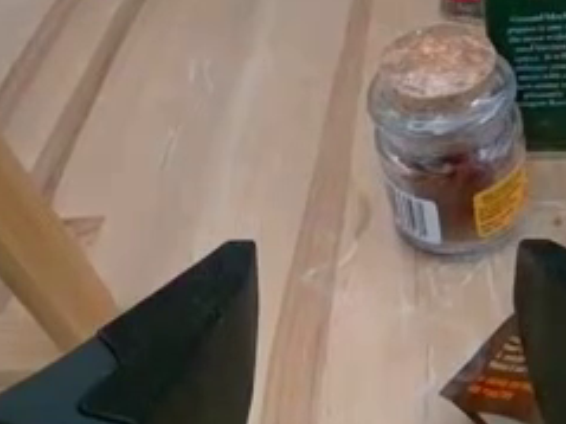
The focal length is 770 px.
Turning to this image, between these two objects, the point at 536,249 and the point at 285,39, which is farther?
the point at 285,39

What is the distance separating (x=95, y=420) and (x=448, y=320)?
0.161 m

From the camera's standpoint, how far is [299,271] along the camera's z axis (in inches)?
9.31

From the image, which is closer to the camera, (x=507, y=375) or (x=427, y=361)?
(x=507, y=375)

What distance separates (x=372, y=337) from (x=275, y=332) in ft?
0.094

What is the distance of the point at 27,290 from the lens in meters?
0.194

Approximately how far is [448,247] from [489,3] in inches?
2.72

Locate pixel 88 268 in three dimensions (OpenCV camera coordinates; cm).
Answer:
(-5.3, 1.5, 21.2)

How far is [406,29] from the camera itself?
1.010ft

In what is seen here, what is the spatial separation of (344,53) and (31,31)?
0.579 ft

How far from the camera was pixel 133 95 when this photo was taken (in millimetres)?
327

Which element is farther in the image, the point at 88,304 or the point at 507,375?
the point at 88,304

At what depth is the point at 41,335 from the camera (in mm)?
237

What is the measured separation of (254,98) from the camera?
0.994 ft

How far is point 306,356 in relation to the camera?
0.215 metres

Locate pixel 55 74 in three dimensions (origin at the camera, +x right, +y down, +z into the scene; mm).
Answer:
(-106, -64, 356)

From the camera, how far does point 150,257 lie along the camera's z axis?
257 millimetres

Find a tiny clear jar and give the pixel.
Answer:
[446,143]
